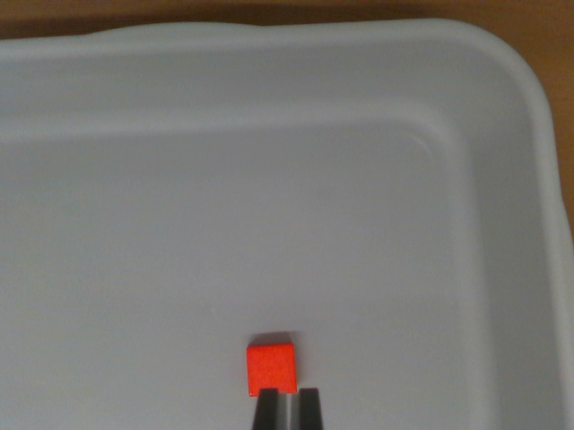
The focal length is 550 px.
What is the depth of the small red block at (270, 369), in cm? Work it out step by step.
True size ≈ 4.3 cm
Edges: (248, 371), (295, 368)
Size in pixels = √((295 - 248)² + (371 - 368)²) = 47 px
Depth = focal length × true size / size in pixels = 550 × 4.3 / 47 = 50.3 cm
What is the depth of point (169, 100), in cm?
52.2
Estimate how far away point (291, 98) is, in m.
0.53
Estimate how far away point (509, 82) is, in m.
0.45
